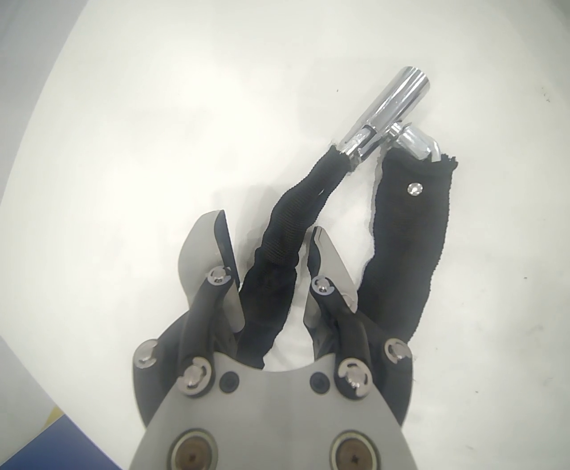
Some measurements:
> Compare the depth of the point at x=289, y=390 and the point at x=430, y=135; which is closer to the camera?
Should be the point at x=289, y=390.
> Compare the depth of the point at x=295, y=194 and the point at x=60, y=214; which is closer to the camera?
Should be the point at x=295, y=194.
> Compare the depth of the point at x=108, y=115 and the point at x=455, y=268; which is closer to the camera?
Should be the point at x=455, y=268.
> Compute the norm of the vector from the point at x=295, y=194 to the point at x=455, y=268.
Just about 10 centimeters.
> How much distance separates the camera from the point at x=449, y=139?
Depth: 11 centimeters.
